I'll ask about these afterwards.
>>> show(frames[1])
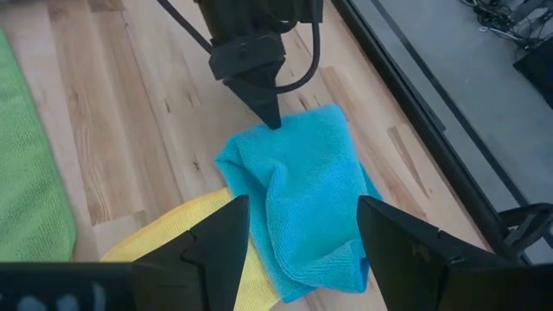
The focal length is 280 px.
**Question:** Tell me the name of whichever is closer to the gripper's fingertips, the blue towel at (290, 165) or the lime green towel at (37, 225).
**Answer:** the blue towel

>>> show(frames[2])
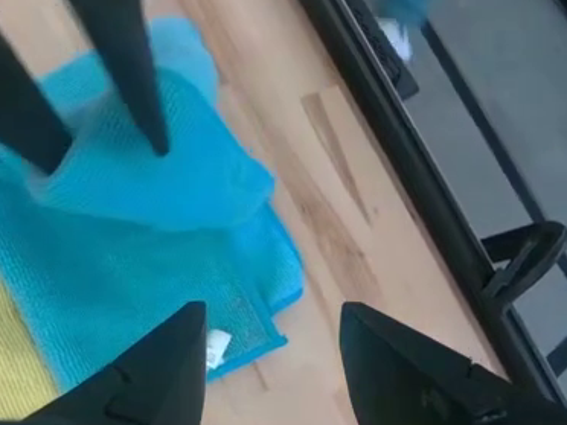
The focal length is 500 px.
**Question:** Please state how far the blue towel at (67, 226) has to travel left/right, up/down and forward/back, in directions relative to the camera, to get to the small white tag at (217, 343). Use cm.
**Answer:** right 8.0 cm / down 6.4 cm / forward 0.6 cm

